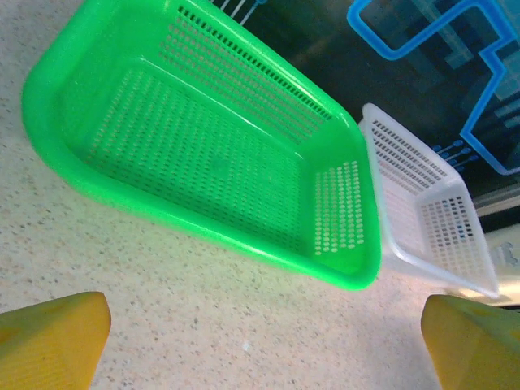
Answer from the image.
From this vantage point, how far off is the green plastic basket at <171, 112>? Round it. Roughly 38 centimetres.
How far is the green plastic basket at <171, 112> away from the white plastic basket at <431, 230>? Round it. It's about 57 centimetres.
